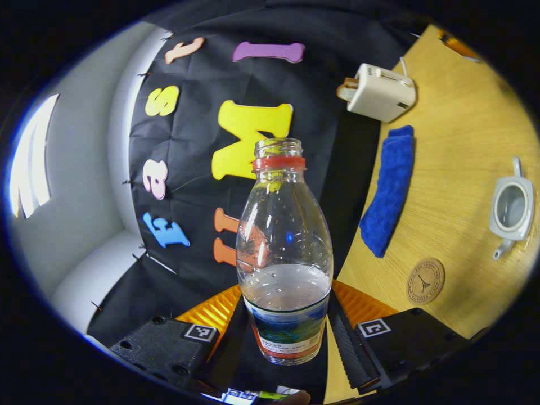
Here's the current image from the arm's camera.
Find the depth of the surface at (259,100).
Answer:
57.0 cm
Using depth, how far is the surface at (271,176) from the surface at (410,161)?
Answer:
39.5 cm
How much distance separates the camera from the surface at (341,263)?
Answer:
63.5 cm
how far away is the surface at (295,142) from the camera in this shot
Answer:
8.5 cm
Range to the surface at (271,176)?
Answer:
8.6 cm
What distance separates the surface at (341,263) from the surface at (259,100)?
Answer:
79.3 cm
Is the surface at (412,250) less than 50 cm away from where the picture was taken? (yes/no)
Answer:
yes
